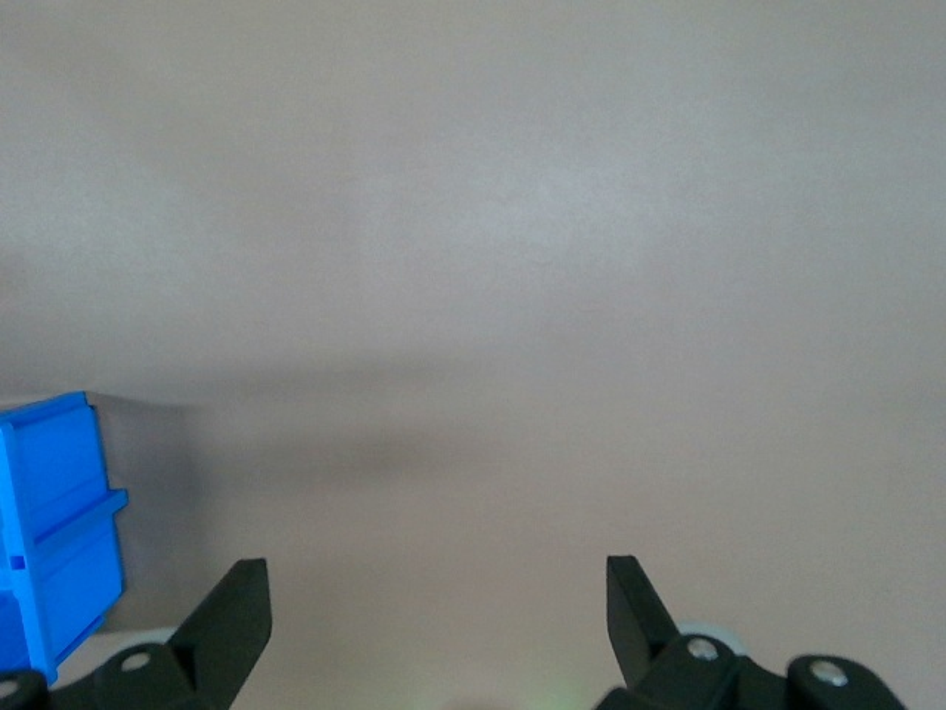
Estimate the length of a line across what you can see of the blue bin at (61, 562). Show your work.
Real size: about 25.7 cm
Edge pixels: (63, 395), (63, 660)
Apparent size = 660 - 395 = 265 px
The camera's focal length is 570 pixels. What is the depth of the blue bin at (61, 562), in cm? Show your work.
Distance = focal length * real size / apparent size = 570 * 25.7 / 265 = 55.3 cm
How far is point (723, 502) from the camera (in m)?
0.655
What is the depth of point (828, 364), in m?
0.632
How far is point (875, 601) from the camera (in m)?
0.675
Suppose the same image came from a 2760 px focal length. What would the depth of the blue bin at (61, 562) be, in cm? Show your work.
Distance = focal length * real size / apparent size = 2760 * 25.7 / 265 = 267.7 cm
